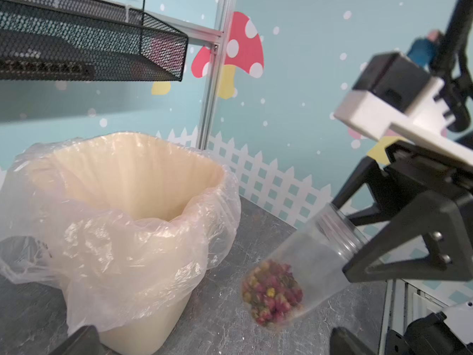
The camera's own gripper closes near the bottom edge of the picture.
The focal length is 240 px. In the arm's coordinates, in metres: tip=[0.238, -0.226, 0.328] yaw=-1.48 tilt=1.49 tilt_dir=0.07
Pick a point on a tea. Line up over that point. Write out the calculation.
Tea: at (272, 292)
Spot straight below the gripper: below the image
Gap right in the image ≈ 0.074 m
Gap up in the image ≈ 0.101 m
Image right, in the arm's axes = (cos(yaw), sin(yaw)) = (cos(-1.48), sin(-1.48)) = (0.091, -0.996)
Image up, in the arm's axes = (-sin(yaw), cos(yaw)) = (0.996, 0.091)
Move = gap right × image right + gap up × image up = 0.074 × (0.091, -0.996) + 0.101 × (0.996, 0.091) = (0.107, -0.065) m
Target = tip + move = (0.238, -0.226) + (0.107, -0.065) = (0.345, -0.291) m
Distance to move = √(0.107² + (-0.065)²) = 0.125 m
Lined up before moving (within 0.02 m)? 0.125 ≥ 0.02, so no
